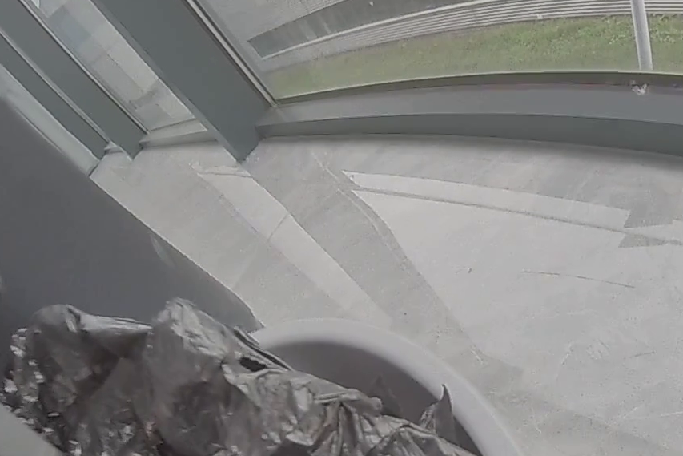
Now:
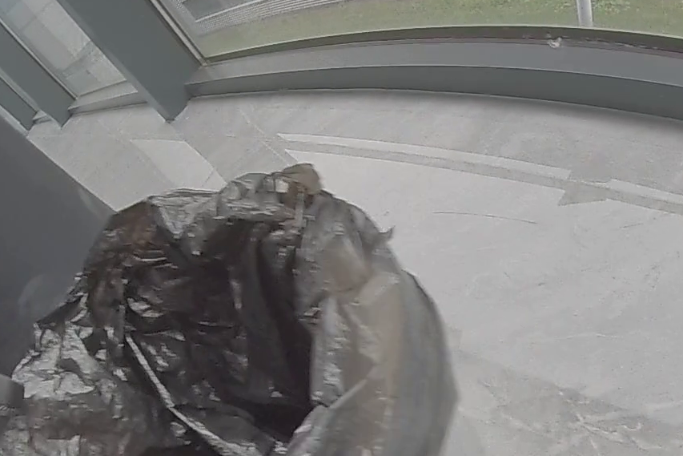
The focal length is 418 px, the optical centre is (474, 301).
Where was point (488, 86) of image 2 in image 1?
[570, 134]
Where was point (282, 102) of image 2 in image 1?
[353, 146]
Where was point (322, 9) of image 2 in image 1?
[394, 53]
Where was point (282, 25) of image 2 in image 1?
[352, 68]
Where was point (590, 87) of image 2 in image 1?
[680, 137]
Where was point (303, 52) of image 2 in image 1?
[375, 96]
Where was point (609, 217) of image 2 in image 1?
out of view
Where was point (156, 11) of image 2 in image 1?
[224, 53]
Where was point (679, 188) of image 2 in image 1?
out of view
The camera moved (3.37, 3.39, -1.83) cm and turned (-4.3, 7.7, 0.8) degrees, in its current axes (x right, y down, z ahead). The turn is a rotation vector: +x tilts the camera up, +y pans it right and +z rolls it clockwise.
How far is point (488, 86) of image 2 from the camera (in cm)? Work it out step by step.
Same point in image 1: (570, 134)
Lens distortion: too large to triangulate
Depth by eye: about 51.8 cm
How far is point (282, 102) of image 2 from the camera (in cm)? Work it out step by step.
Same point in image 1: (353, 146)
Lens distortion: too large to triangulate
Depth by eye: about 68.5 cm
